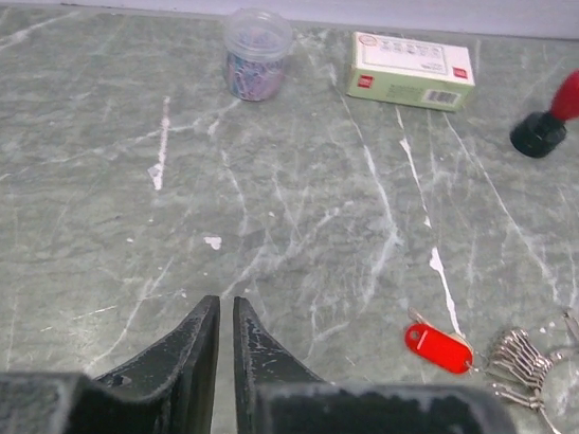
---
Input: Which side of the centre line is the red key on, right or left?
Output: right
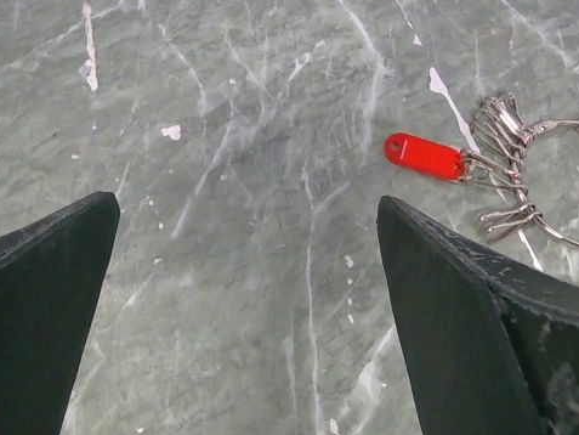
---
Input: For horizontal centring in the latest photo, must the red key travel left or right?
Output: left
